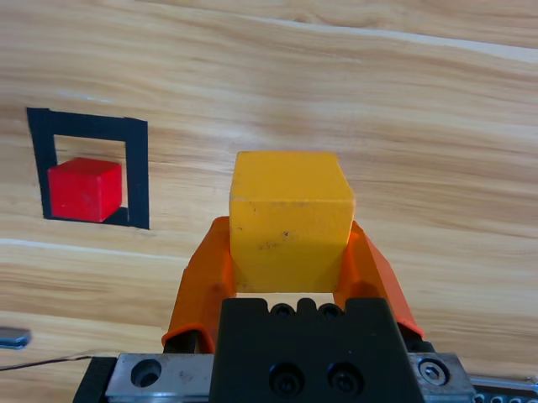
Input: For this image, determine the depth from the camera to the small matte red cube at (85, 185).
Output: 0.255 metres
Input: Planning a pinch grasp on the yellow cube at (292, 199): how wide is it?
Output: 0.041 metres
